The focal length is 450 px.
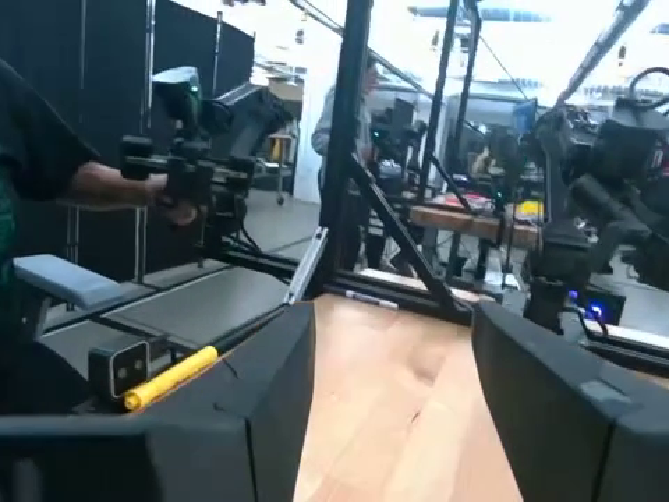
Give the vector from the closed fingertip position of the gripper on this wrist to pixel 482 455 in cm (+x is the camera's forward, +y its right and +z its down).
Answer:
(33.5, 13.5, 18.5)

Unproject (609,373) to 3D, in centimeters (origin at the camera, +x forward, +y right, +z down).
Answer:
(6.8, 4.2, 1.9)

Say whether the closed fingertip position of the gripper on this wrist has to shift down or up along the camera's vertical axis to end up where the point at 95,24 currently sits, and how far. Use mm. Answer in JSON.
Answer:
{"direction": "up", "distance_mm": 805}

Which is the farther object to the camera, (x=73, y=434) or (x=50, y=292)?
(x=50, y=292)

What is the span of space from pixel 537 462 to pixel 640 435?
2.8 centimetres

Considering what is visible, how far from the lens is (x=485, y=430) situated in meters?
0.484

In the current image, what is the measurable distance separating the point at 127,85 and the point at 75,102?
246mm

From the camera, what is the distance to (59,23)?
4.769 feet

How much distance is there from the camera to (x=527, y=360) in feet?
0.253

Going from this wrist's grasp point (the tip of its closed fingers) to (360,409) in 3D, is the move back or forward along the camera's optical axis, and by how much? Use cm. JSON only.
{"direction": "forward", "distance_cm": 38.8}

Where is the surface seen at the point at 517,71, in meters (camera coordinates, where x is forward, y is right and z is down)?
(2.842, 1.171, -1.142)

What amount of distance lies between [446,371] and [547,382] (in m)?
0.562

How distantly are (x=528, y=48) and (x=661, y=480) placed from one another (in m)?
3.252

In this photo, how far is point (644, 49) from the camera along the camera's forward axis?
8.573ft

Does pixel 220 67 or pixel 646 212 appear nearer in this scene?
pixel 646 212

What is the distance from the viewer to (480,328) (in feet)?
0.322

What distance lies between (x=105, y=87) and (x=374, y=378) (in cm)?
158.0

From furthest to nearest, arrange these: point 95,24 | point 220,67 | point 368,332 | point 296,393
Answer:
point 220,67 > point 95,24 > point 368,332 > point 296,393

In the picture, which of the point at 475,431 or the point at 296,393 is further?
the point at 475,431

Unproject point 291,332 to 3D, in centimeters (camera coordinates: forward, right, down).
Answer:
(8.7, -0.8, 1.6)

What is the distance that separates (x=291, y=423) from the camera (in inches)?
3.43

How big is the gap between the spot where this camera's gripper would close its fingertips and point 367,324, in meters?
0.637

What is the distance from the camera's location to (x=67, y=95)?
151.6cm

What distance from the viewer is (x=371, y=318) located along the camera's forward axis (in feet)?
2.493

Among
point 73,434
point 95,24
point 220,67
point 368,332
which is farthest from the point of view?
point 220,67

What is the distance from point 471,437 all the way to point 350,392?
141 millimetres

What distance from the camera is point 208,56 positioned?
2081mm
